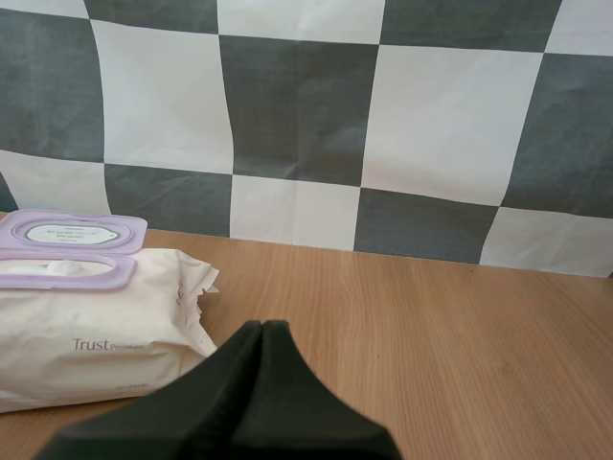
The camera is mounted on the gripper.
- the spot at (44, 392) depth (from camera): 9.1 in
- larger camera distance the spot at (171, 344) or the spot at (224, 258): The spot at (224, 258)
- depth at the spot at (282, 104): 15.6 in
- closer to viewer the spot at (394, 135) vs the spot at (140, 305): The spot at (140, 305)
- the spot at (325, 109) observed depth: 15.5 in
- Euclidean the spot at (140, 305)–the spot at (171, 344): 1.4 in
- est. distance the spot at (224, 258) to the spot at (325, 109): 7.9 in
